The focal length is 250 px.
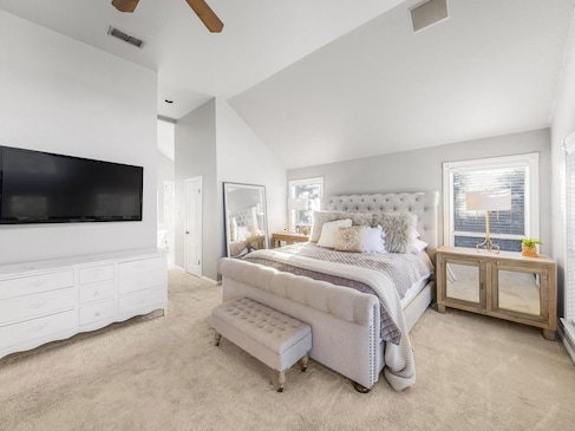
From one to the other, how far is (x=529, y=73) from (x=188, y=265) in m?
5.60

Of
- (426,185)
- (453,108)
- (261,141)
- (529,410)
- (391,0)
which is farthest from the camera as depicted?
(261,141)

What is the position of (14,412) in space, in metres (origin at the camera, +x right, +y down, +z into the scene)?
(-1.79, 1.29, 1.62)

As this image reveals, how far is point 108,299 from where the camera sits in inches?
101

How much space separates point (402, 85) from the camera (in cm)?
308

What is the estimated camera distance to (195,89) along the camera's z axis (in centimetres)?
379

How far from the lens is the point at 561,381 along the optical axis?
1.89 meters

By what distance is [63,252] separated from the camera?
2650 millimetres

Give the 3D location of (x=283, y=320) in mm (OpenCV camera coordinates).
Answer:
(-35, 876, 2093)

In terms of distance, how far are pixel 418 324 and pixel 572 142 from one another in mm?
2190

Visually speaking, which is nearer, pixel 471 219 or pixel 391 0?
pixel 391 0

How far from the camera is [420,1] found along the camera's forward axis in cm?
221

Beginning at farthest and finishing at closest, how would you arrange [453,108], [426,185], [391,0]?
[426,185]
[453,108]
[391,0]

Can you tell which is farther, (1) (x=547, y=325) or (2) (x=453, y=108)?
(2) (x=453, y=108)

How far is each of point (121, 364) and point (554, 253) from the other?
178 inches

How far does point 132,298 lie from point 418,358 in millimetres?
2935

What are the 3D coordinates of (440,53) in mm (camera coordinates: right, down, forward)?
(1613, -1713, 2609)

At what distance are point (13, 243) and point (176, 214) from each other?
282 centimetres

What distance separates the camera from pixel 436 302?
3315 millimetres

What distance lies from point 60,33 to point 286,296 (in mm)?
3668

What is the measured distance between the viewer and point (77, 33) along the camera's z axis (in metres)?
2.60

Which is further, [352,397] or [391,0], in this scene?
[391,0]

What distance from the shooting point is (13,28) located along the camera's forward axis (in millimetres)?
2356
